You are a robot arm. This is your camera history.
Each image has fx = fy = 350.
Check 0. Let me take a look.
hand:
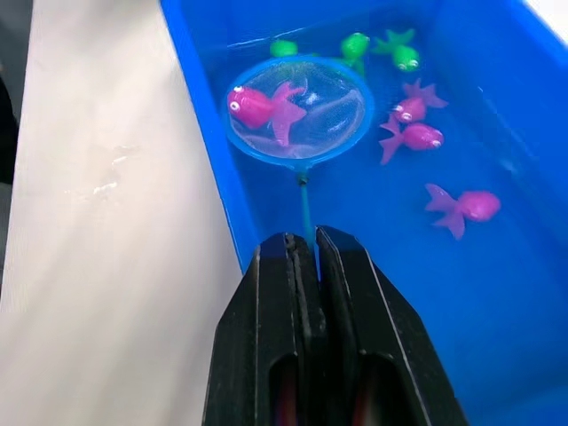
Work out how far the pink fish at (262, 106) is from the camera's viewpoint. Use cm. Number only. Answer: 17.5
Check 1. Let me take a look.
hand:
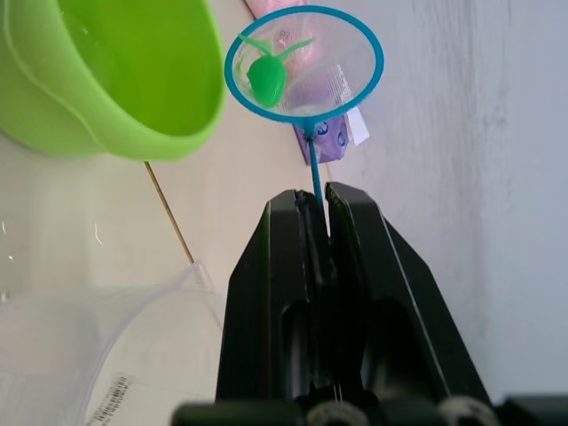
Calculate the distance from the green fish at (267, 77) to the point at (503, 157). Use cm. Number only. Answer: 49.8
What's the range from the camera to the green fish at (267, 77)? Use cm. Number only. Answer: 15.7
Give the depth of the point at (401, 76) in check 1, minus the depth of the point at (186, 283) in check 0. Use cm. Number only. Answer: 31.6
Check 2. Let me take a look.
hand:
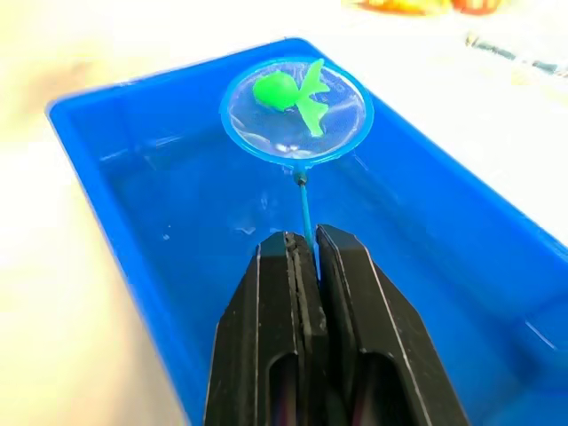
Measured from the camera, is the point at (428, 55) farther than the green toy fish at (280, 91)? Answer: yes
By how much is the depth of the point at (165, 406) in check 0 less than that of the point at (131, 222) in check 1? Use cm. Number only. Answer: 4.3
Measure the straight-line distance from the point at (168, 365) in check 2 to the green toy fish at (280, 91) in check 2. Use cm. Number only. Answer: 12.7
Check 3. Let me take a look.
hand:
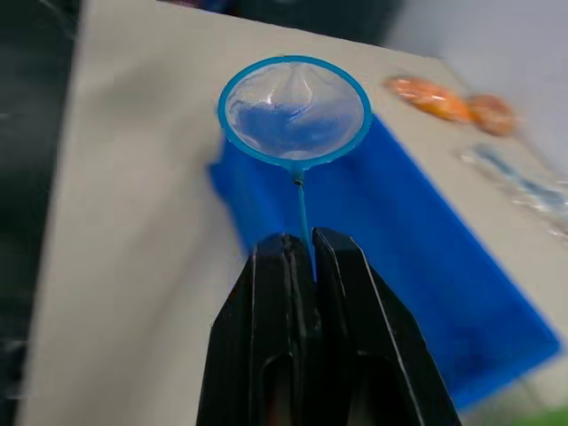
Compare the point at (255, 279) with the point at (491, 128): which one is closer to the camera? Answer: point at (255, 279)
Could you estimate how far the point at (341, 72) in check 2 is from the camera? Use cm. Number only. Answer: 18.7
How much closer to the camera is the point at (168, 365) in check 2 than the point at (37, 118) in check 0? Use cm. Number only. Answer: 15.1
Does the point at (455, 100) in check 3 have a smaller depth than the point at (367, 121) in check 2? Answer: no
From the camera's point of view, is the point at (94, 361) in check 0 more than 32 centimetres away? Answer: no
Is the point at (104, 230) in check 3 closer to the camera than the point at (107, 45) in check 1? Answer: no
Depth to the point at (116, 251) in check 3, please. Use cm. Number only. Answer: 27.2
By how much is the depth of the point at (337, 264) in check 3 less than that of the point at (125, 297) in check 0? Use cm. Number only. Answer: 13.9
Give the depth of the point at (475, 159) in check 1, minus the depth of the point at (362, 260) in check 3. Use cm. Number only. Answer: 46.4
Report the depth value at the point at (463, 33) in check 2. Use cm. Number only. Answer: 43.1
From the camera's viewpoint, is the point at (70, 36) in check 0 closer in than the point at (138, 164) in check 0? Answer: no
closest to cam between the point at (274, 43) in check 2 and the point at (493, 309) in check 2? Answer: point at (493, 309) in check 2
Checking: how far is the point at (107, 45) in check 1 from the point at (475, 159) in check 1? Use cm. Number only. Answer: 52.4
